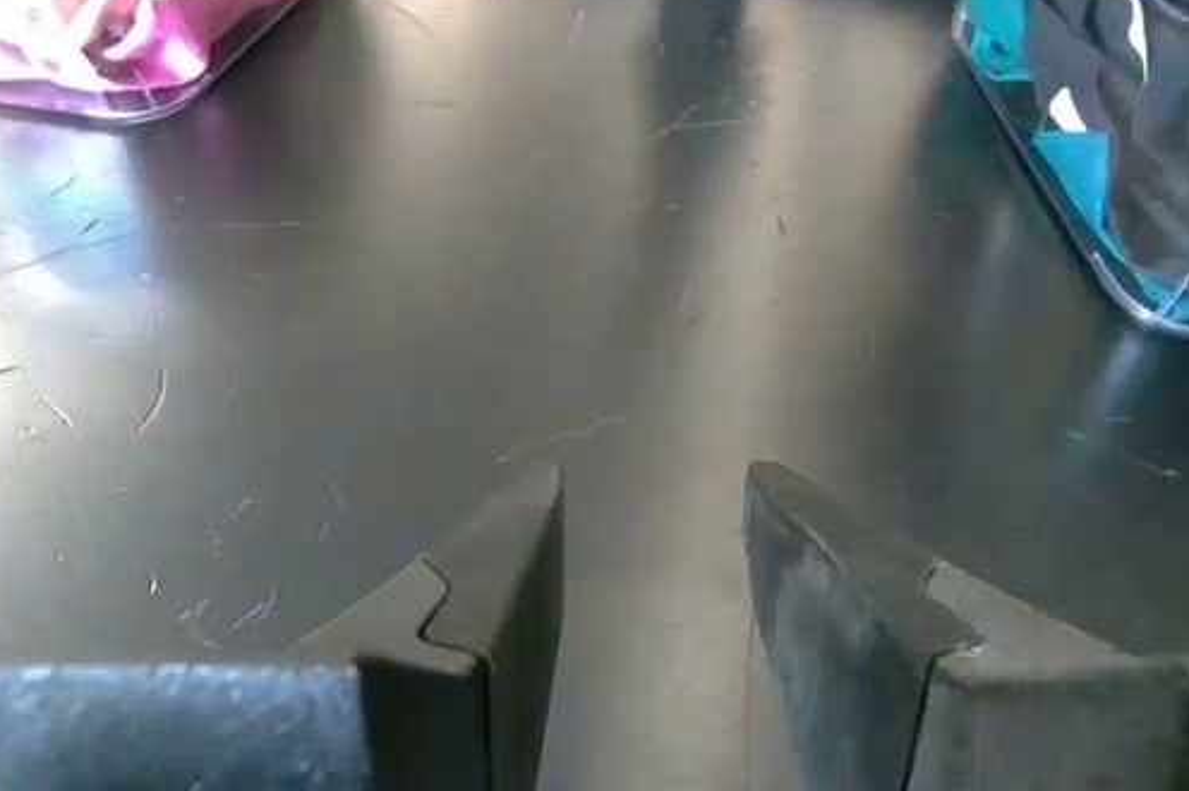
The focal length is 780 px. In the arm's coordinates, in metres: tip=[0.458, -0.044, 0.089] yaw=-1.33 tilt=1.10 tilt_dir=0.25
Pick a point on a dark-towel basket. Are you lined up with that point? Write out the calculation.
Dark-towel basket: pixel (1173, 145)
Where the gripper would land, going straight down: (642, 730)
Error right in the image: about 0.165 m
Error up in the image: about 0.149 m
Image right, in the arm's axes = (cos(yaw), sin(yaw)) = (cos(-1.33), sin(-1.33)) = (0.238, -0.971)
Image up, in the arm's axes = (-sin(yaw), cos(yaw)) = (0.971, 0.238)
Move = error right * image right + error up * image up = 0.165 * (0.238, -0.971) + 0.149 * (0.971, 0.238) = (0.184, -0.125) m
New position = tip + move = (0.458, -0.044) + (0.184, -0.125) = (0.642, -0.169) m
Length of the move = sqrt(0.184^2 + (-0.125)^2) = 0.222 m
Lined up (within 0.02 m)? 0.222 >= 0.02, so no
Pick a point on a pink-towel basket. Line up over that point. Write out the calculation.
Pink-towel basket: pixel (109, 13)
Where the gripper would land, going straight down: (642, 730)
Error right in the image: about -0.219 m
Error up in the image: about 0.274 m
Image right, in the arm's axes = (cos(yaw), sin(yaw)) = (cos(-1.33), sin(-1.33)) = (0.238, -0.971)
Image up, in the arm's axes = (-sin(yaw), cos(yaw)) = (0.971, 0.238)
Move = error right * image right + error up * image up = -0.219 * (0.238, -0.971) + 0.274 * (0.971, 0.238) = (0.214, 0.278) m
New position = tip + move = (0.458, -0.044) + (0.214, 0.278) = (0.672, 0.234) m
Length of the move = sqrt(0.214^2 + 0.278^2) = 0.351 m
Already lined up (within 0.02 m)? 0.351 >= 0.02, so no
